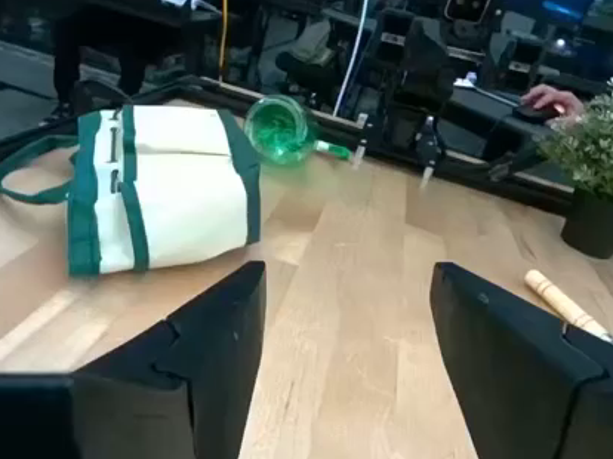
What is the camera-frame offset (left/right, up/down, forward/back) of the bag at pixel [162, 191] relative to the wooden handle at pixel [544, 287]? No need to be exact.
Left: 35 cm / up: 9 cm / back: 13 cm.
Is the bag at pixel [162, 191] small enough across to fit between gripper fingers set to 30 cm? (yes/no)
Yes.
